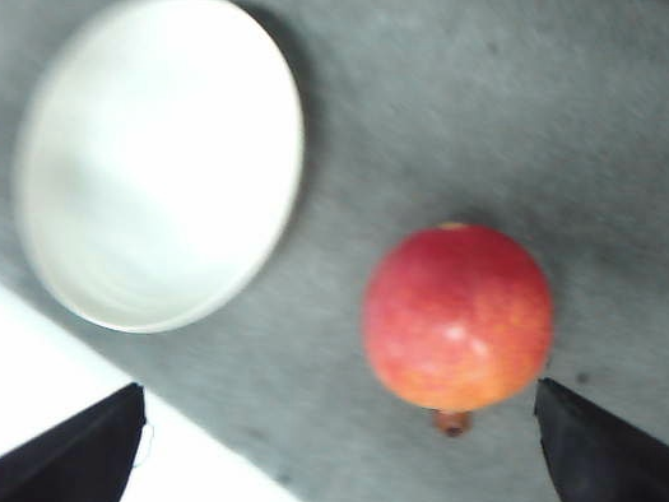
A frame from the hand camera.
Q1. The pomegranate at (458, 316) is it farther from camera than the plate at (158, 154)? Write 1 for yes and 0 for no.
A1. 0

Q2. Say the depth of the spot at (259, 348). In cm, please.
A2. It's about 32.7cm away.

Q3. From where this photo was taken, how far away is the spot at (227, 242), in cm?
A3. About 33.7cm.

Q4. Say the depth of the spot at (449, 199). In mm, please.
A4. I'd say 294mm.

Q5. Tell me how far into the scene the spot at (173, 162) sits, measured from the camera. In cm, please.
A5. That's 36.1cm.

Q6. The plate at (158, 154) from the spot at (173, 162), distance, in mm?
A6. Straight line: 13mm.

